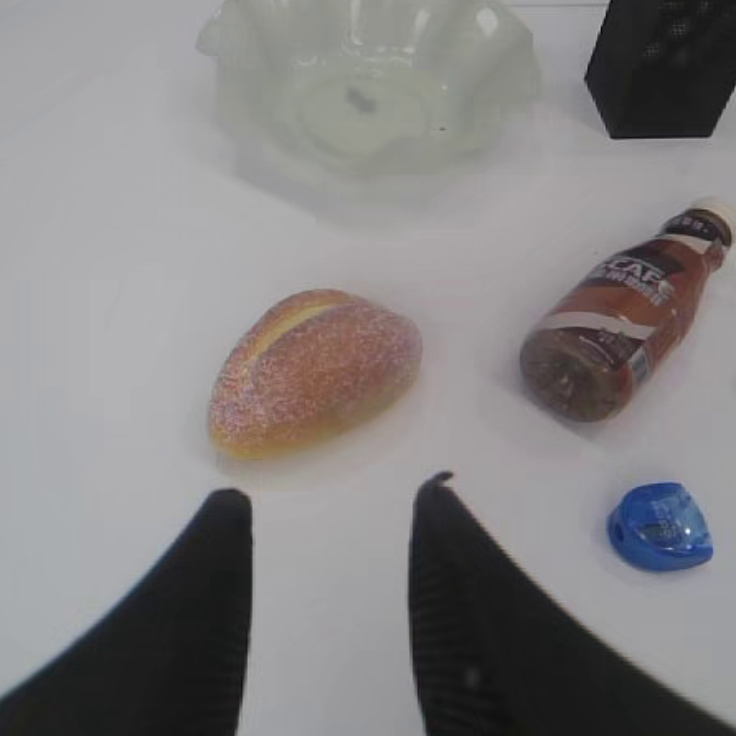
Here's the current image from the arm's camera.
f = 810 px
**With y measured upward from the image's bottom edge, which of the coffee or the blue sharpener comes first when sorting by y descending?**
the coffee

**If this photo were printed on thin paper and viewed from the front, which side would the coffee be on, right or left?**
right

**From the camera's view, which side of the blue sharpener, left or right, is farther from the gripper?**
right

